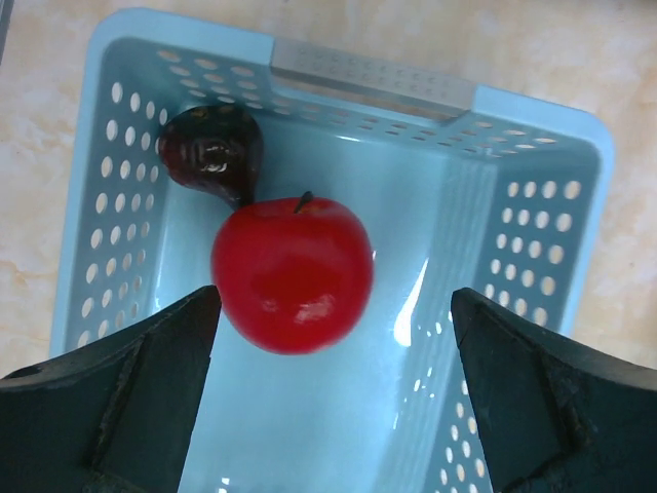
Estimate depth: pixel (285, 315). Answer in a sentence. Pixel (285, 315) has a depth from the camera of 17.6 cm.
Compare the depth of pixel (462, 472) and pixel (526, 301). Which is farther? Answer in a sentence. Between pixel (462, 472) and pixel (526, 301), the object deeper in the scene is pixel (462, 472).
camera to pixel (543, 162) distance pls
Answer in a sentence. From the look of it, pixel (543, 162) is 19.3 cm from the camera.
